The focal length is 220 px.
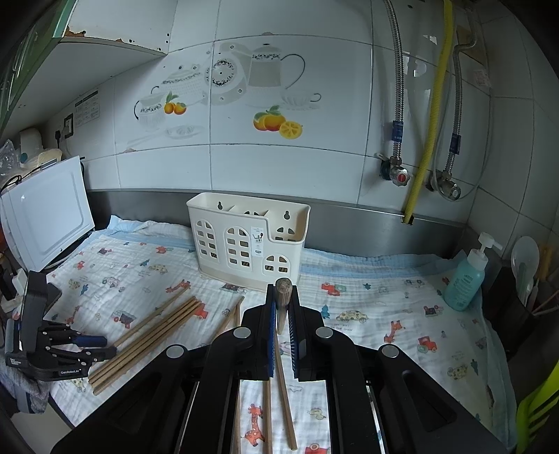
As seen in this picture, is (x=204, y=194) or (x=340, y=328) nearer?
(x=340, y=328)

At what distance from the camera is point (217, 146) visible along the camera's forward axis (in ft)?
1.404

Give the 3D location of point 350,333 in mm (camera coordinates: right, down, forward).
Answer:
(108, 144, 289)

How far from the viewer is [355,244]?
1.516 ft

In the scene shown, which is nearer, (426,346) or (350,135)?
(426,346)

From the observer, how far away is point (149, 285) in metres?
0.347

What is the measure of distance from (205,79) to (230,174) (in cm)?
23.3

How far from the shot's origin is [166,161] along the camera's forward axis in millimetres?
459

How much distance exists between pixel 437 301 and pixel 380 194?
0.851 ft

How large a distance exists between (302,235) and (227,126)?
0.280 meters

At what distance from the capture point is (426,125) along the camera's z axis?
32.9 centimetres

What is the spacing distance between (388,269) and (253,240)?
30.5 cm

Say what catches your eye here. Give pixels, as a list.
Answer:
- white appliance [49, 213]
- blue soap bottle [466, 276]

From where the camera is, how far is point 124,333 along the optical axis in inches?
9.81

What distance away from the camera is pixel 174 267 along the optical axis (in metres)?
0.403

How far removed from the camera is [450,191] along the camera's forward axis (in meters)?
0.315

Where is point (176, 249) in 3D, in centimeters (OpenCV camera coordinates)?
(-23.5, 2.7, 45.7)

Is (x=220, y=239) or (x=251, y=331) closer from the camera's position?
(x=251, y=331)
